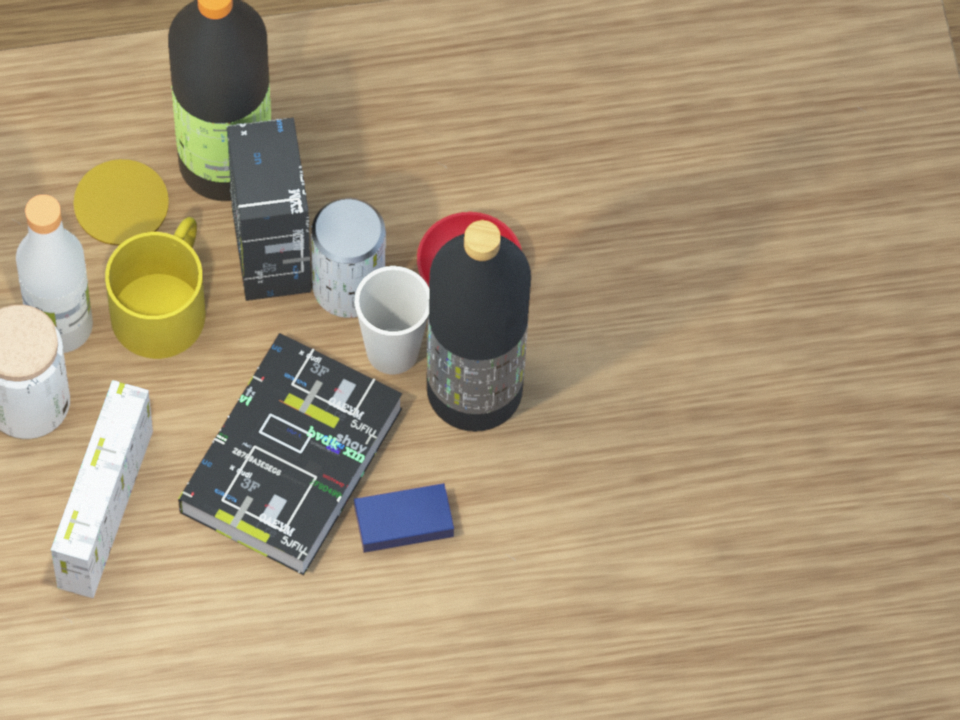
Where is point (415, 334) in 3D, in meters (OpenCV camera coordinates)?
(-0.058, -0.023, 3.938)

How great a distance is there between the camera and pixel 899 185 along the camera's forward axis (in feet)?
13.489

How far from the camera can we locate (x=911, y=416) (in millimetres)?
4014

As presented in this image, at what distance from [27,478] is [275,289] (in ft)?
0.938

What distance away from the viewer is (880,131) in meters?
4.135

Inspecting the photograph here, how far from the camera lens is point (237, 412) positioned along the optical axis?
13.002 ft

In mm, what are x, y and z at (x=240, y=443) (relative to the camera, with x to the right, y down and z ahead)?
(-214, 75, 3950)

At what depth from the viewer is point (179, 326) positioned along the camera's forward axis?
3973 millimetres

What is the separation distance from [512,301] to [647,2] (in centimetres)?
51.2

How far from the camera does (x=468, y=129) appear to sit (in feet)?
13.536

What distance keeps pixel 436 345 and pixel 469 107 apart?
0.345m

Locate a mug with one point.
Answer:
(157,292)

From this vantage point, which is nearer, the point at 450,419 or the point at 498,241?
the point at 498,241

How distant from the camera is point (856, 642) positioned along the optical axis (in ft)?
12.863

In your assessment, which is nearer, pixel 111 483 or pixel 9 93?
pixel 111 483

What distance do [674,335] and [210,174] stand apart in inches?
17.70

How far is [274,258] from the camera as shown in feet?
13.040

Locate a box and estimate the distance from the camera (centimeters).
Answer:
(269,208), 389.9 centimeters
